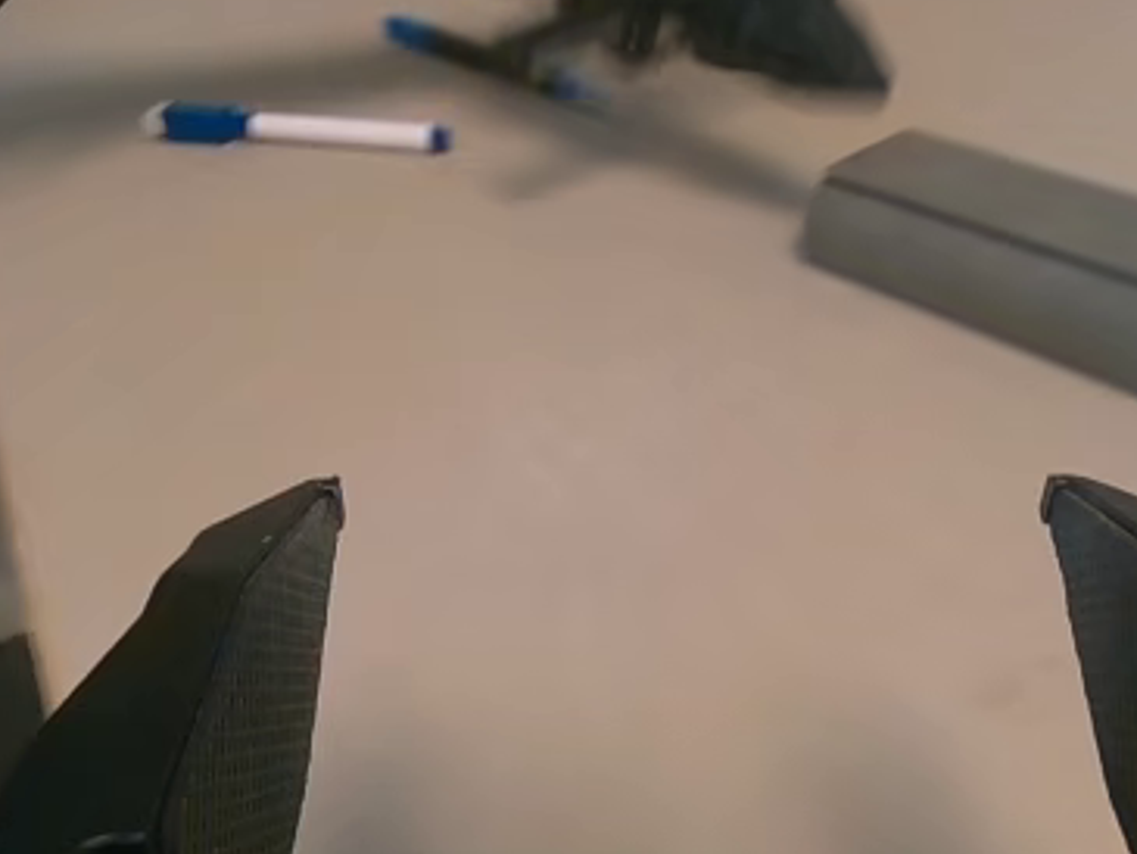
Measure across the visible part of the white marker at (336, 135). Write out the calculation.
Real span ≈ 11.5 cm
Opposite edges: (144, 119), (448, 145)
Span in the image = √((448 − 144)² + (145 − 119)²) = 305 px
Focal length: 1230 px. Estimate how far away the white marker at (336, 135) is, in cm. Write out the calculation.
Depth = focal length × real span / span in the image = 1230 × 11.5 / 305 = 46.4 cm
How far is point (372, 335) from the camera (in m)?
0.332
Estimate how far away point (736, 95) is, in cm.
48.8
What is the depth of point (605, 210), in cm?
39.9
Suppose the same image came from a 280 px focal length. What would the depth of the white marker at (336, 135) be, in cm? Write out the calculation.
Depth = focal length × real span / span in the image = 280 × 11.5 / 305 = 10.6 cm
